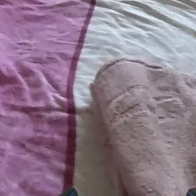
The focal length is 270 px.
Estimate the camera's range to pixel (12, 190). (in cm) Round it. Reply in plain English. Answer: The camera is 20 cm from pixel (12, 190).
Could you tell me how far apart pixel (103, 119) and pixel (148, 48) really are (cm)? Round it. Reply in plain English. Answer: Approximately 21 cm.
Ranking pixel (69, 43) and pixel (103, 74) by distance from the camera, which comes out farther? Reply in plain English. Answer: Pixel (69, 43) is further away.
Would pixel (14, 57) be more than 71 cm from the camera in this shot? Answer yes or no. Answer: No.
